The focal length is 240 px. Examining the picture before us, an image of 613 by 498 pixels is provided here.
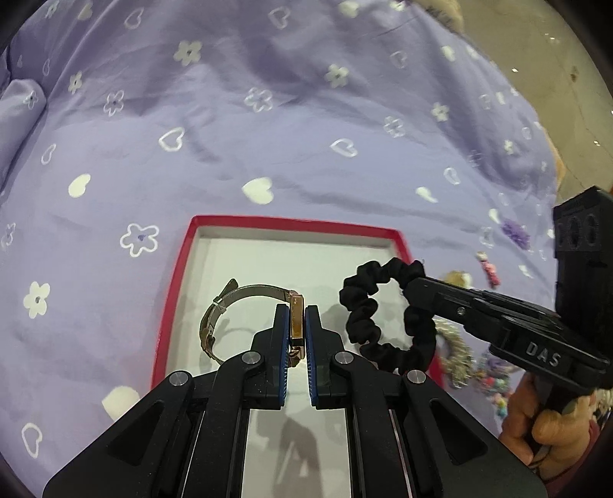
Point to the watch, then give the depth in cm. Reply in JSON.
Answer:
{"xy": [297, 319], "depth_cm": 11.0}

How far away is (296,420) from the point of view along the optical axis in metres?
0.14

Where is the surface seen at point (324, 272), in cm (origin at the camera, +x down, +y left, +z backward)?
(1.9, -2.7, -22.0)

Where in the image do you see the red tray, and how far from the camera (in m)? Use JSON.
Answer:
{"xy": [291, 224], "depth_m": 0.224}

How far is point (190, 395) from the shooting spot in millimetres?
61

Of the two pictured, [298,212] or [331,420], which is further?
[298,212]

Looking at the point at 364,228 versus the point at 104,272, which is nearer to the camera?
the point at 104,272

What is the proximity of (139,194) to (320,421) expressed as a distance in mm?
277

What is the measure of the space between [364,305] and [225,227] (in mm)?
143

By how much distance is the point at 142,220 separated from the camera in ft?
0.66

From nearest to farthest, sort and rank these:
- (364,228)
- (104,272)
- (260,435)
(260,435) → (104,272) → (364,228)

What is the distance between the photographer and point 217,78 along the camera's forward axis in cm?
26.1

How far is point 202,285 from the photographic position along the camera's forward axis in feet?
0.62

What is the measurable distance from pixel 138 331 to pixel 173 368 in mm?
41

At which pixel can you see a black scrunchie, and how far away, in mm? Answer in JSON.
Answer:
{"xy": [383, 314], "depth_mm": 202}

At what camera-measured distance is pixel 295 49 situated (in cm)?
26.0

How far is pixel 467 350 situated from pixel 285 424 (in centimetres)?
19.6

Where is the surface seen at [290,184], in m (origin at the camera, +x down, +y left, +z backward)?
(-0.081, 0.006, -0.275)

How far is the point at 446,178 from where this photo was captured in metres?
0.36

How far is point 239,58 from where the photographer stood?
0.25 m
